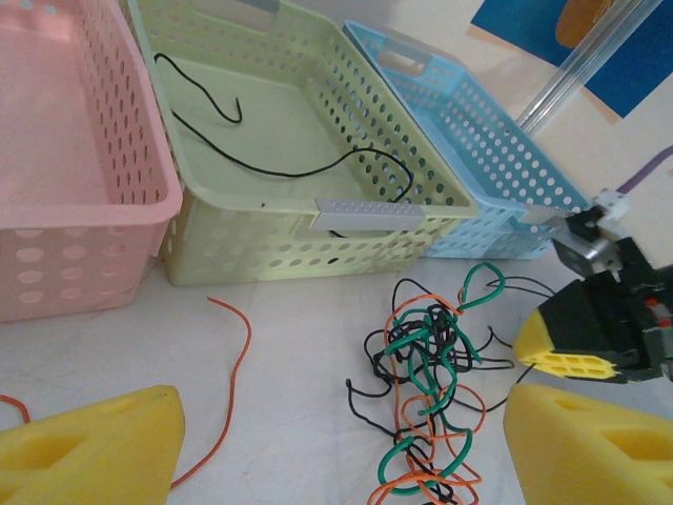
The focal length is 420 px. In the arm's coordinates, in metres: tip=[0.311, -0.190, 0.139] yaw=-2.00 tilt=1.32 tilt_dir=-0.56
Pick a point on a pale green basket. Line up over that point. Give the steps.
Pale green basket: at (313, 100)
Spot straight below the gripper: below the picture
Error right in the picture ≈ 0.015 m
Error up in the picture ≈ 0.405 m
Picture right, in the arm's axes = (cos(yaw), sin(yaw)) = (cos(-2.00), sin(-2.00)) = (-0.416, -0.909)
Picture up, in the arm's axes = (-sin(yaw), cos(yaw)) = (0.909, -0.416)
Move = error right × picture right + error up × picture up = 0.015 × (-0.416, -0.909) + 0.405 × (0.909, -0.416) = (0.362, -0.182) m
Goal = tip + move = (0.311, -0.190) + (0.362, -0.182) = (0.673, -0.372) m
Distance to move = √(0.362² + (-0.182)²) = 0.405 m
Lined up before moving (within 0.02 m)? 0.405 ≥ 0.02, so no
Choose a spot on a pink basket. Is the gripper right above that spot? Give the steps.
Pink basket: at (92, 195)
Spot straight below the gripper: below the picture
Error right in the picture ≈ -0.111 m
Error up in the picture ≈ 0.161 m
Picture right, in the arm's axes = (cos(yaw), sin(yaw)) = (cos(-2.00), sin(-2.00)) = (-0.416, -0.909)
Picture up, in the arm's axes = (-sin(yaw), cos(yaw)) = (0.909, -0.416)
Move = error right × picture right + error up × picture up = -0.111 × (-0.416, -0.909) + 0.161 × (0.909, -0.416) = (0.193, 0.034) m
Goal = tip + move = (0.311, -0.190) + (0.193, 0.034) = (0.504, -0.156) m
Distance to move = √(0.193² + 0.034²) = 0.196 m
Lined up (within 0.02 m)? 0.196 ≥ 0.02, so no
